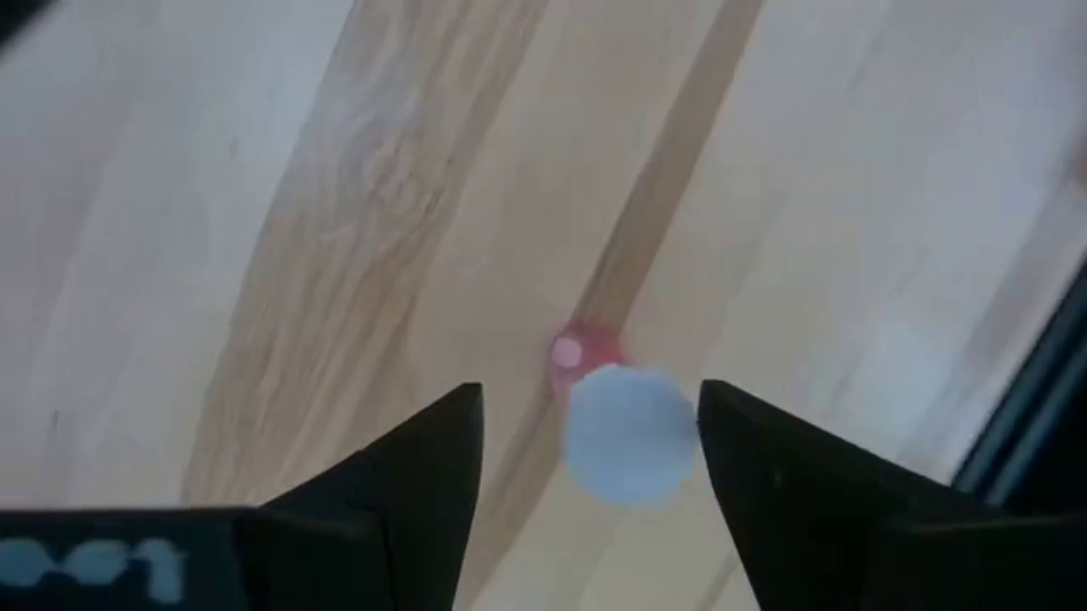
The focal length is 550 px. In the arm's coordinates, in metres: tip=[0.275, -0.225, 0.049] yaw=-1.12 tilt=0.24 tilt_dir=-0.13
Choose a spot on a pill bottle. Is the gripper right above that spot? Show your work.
Pill bottle: pixel (627, 423)
Going straight down, the gripper lands at: (598, 406)
Gap right in the image: about 0.005 m
Gap up in the image: about -0.003 m
Image right, in the arm's axes = (cos(yaw), sin(yaw)) = (cos(-1.12), sin(-1.12)) = (0.436, -0.900)
Image up, in the arm's axes = (-sin(yaw), cos(yaw)) = (0.900, 0.436)
Move = gap right * image right + gap up * image up = 0.005 * (0.436, -0.900) + (-0.003) * (0.900, 0.436) = (-0.001, -0.006) m
New position = tip + move = (0.275, -0.225) + (-0.001, -0.006) = (0.274, -0.231) m
Distance to move = sqrt((-0.001)^2 + (-0.006)^2) = 0.006 m
Lined up (within 0.02 m)? 0.006 < 0.02, so yes
